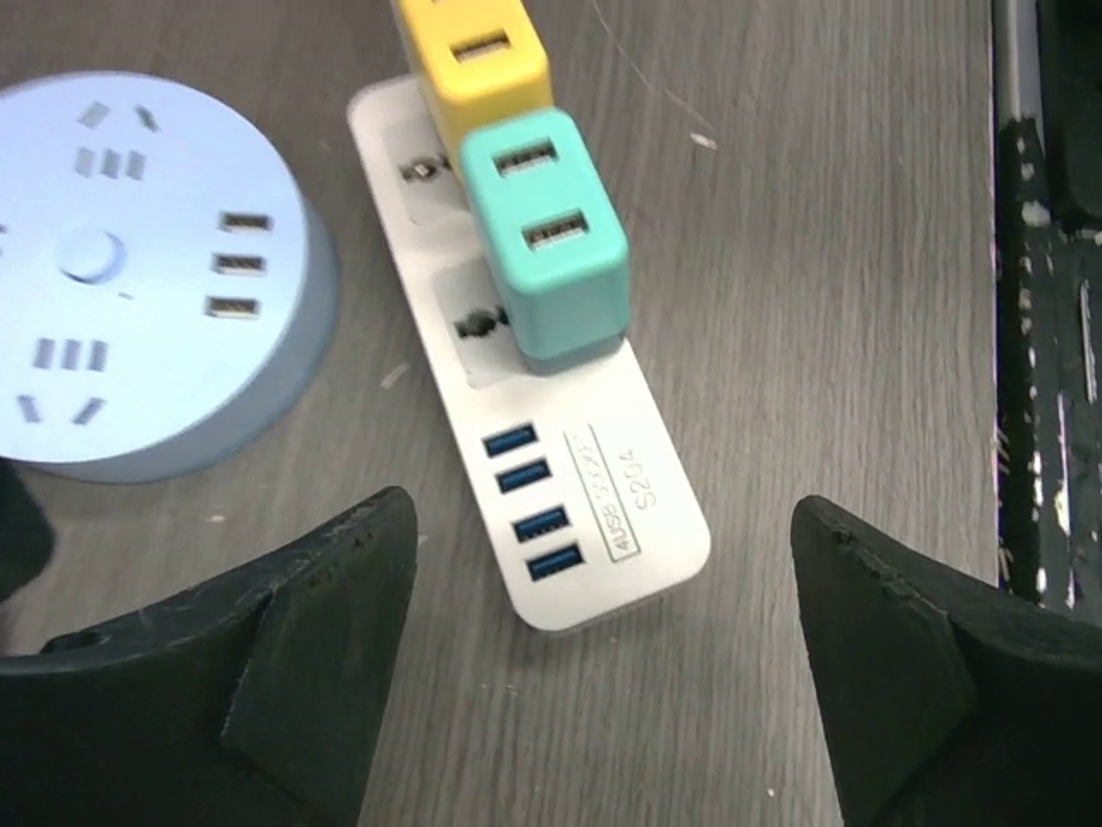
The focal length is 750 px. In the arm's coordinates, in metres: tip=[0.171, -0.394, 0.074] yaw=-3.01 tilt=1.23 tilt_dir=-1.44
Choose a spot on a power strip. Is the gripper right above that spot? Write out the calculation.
Power strip: at (575, 474)
Going straight down, the gripper lands at: (603, 533)
Error right in the picture ≈ -0.006 m
Error up in the picture ≈ 0.014 m
Picture right, in the arm's axes = (cos(yaw), sin(yaw)) = (cos(-3.01), sin(-3.01)) = (-0.991, -0.131)
Picture up, in the arm's axes = (-sin(yaw), cos(yaw)) = (0.131, -0.991)
Move = error right × picture right + error up × picture up = -0.006 × (-0.991, -0.131) + 0.014 × (0.131, -0.991) = (0.008, -0.013) m
New position = tip + move = (0.171, -0.394) + (0.008, -0.013) = (0.179, -0.407) m
Distance to move = √(0.008² + (-0.013)²) = 0.015 m
Lined up (within 0.02 m)? 0.015 < 0.02, so yes
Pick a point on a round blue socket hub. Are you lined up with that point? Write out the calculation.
Round blue socket hub: at (111, 259)
Going straight down, the gripper lands at: (603, 533)
Error right in the picture ≈ -0.124 m
Error up in the picture ≈ 0.068 m
Picture right, in the arm's axes = (cos(yaw), sin(yaw)) = (cos(-3.01), sin(-3.01)) = (-0.991, -0.131)
Picture up, in the arm's axes = (-sin(yaw), cos(yaw)) = (0.131, -0.991)
Move = error right × picture right + error up × picture up = -0.124 × (-0.991, -0.131) + 0.068 × (0.131, -0.991) = (0.132, -0.051) m
New position = tip + move = (0.171, -0.394) + (0.132, -0.051) = (0.303, -0.445) m
Distance to move = √(0.132² + (-0.051)²) = 0.142 m
Lined up (within 0.02 m)? 0.142 ≥ 0.02, so no
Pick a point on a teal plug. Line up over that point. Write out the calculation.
Teal plug: at (557, 245)
Going straight down, the gripper lands at: (603, 533)
Error right in the picture ≈ -0.008 m
Error up in the picture ≈ 0.045 m
Picture right, in the arm's axes = (cos(yaw), sin(yaw)) = (cos(-3.01), sin(-3.01)) = (-0.991, -0.131)
Picture up, in the arm's axes = (-sin(yaw), cos(yaw)) = (0.131, -0.991)
Move = error right × picture right + error up × picture up = -0.008 × (-0.991, -0.131) + 0.045 × (0.131, -0.991) = (0.014, -0.044) m
New position = tip + move = (0.171, -0.394) + (0.014, -0.044) = (0.185, -0.438) m
Distance to move = √(0.014² + (-0.044)²) = 0.046 m
Lined up before moving (within 0.02 m)? 0.046 ≥ 0.02, so no
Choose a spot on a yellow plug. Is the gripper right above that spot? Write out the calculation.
Yellow plug: at (470, 38)
Going straight down, the gripper lands at: (603, 533)
Error right in the picture ≈ -0.028 m
Error up in the picture ≈ 0.095 m
Picture right, in the arm's axes = (cos(yaw), sin(yaw)) = (cos(-3.01), sin(-3.01)) = (-0.991, -0.131)
Picture up, in the arm's axes = (-sin(yaw), cos(yaw)) = (0.131, -0.991)
Move = error right × picture right + error up × picture up = -0.028 × (-0.991, -0.131) + 0.095 × (0.131, -0.991) = (0.040, -0.090) m
New position = tip + move = (0.171, -0.394) + (0.040, -0.090) = (0.211, -0.484) m
Distance to move = √(0.040² + (-0.090)²) = 0.098 m
Lined up (within 0.02 m)? 0.098 ≥ 0.02, so no
